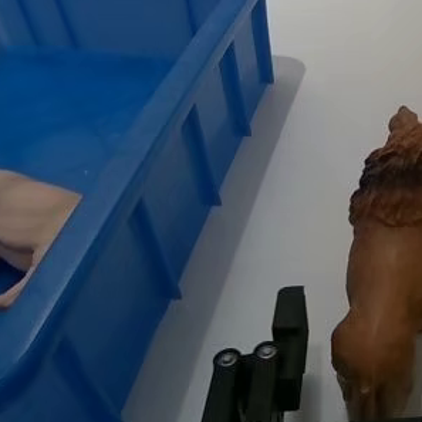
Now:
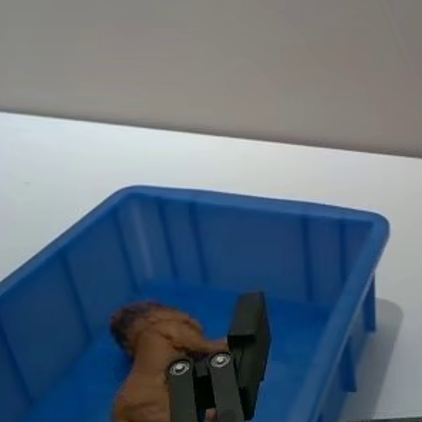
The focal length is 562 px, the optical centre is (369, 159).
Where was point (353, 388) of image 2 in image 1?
[247, 133]
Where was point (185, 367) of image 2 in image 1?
on the gripper
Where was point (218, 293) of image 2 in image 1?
[89, 57]
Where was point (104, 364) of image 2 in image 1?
out of view
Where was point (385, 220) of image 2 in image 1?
out of view
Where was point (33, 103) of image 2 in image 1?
out of view
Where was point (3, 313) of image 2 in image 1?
out of view
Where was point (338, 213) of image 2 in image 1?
out of view
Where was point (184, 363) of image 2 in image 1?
on the gripper
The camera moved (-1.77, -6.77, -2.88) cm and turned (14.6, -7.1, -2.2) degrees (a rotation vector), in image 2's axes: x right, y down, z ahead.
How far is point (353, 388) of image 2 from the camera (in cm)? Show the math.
In image 1: (247, 133)
Lens distortion: small
Without the rotation = (247, 133) rotated by (-14.6, 7.1, 2.2) degrees = (315, 274)
Parallax in y = 274 - 388 = -114 px
Pixels from centre = 274 - 159 = 115 px
Depth = (focal length · move down - pixels from centre · move ahead) / parallax = (562 · (-6.77) - 115 · (-2.88)) / (-114) = (-3804.74 - (-331.2)) / (-114) = -3473.54 / (-114) = 30.5 cm
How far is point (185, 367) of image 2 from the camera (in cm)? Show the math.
In image 1: it moves with the camera, so can't triangulate
Depth ≈ 13.9 cm
